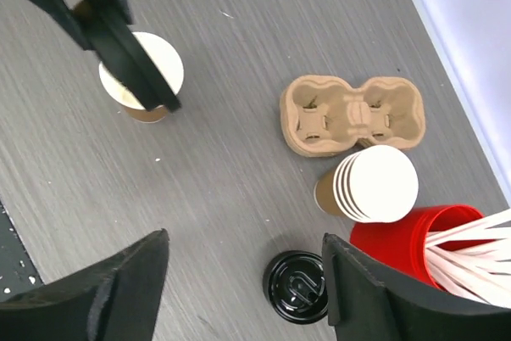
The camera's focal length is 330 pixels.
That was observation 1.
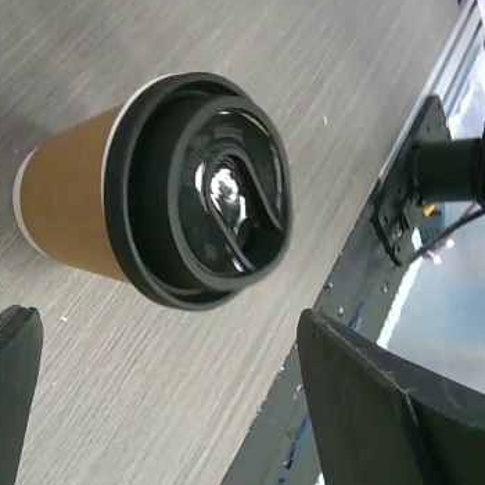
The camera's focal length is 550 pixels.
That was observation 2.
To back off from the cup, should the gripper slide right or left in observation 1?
right
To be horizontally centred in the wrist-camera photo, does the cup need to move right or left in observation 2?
right
